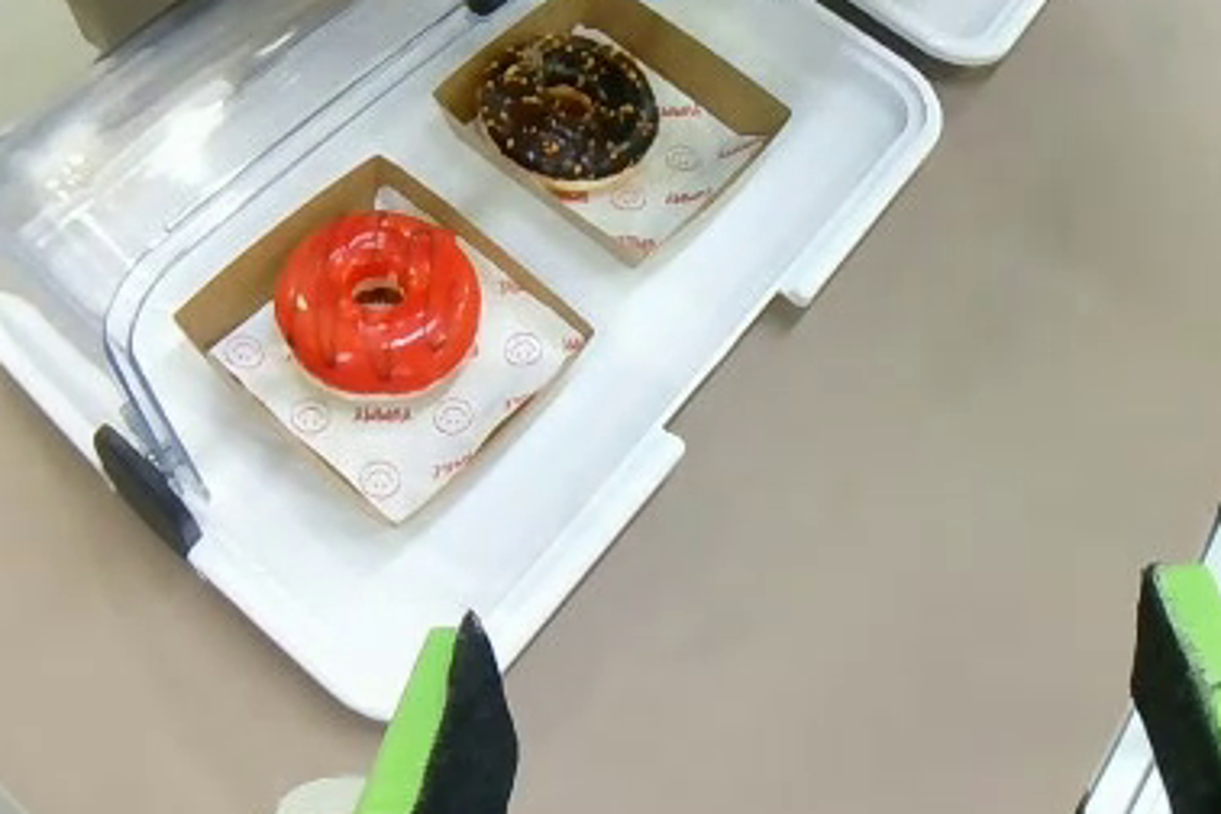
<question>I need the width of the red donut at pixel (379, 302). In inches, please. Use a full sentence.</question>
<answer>The estimated width of the red donut at pixel (379, 302) is 3.6 in.</answer>
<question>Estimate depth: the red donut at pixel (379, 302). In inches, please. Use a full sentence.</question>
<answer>Seen from the camera, the red donut at pixel (379, 302) lies at a depth of 20.1 in.</answer>
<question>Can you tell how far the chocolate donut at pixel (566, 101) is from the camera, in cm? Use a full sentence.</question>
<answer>Seen from the camera, the chocolate donut at pixel (566, 101) lies at a depth of 59.5 cm.</answer>
